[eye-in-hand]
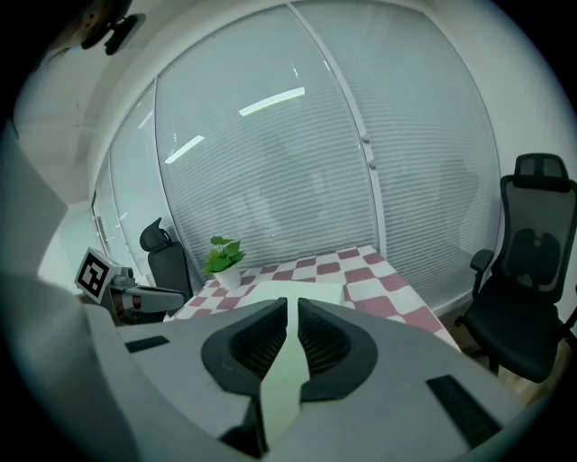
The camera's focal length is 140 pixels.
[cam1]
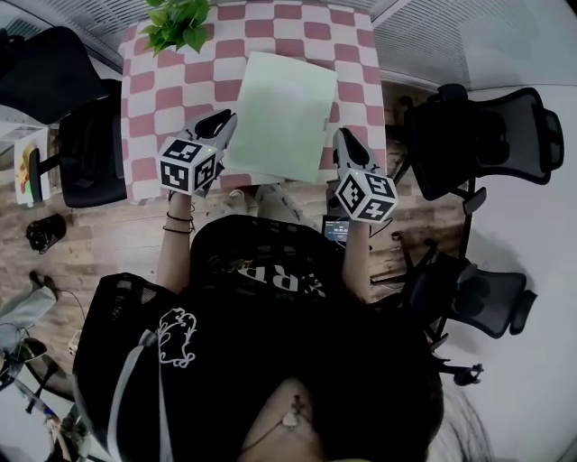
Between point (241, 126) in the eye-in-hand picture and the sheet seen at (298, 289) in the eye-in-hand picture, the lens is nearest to the sheet seen at (298, 289) in the eye-in-hand picture.
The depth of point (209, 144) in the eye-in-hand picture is 56.8 centimeters.
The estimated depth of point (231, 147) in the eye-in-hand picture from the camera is 56.0 centimeters.
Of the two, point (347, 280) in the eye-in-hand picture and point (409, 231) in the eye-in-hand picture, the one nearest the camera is point (347, 280) in the eye-in-hand picture.
